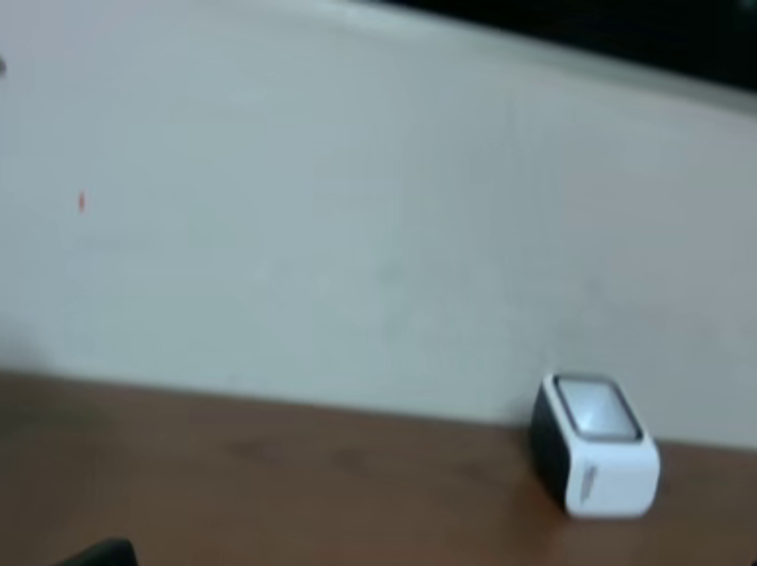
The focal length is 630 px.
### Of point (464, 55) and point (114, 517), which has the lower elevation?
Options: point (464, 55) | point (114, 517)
point (114, 517)

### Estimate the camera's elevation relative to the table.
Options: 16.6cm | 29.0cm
29.0cm

